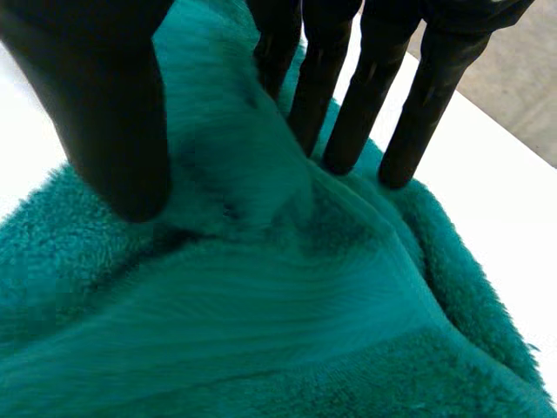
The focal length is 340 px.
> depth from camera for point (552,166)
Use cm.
Approx. 46.9 cm.
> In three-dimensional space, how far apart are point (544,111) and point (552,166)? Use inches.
Approx. 3.0 in.
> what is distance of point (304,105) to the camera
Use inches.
Approx. 5.8 in.
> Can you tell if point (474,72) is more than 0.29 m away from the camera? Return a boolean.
True
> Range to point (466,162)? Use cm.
Approx. 36.3 cm.
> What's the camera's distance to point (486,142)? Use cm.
Approx. 42.6 cm.
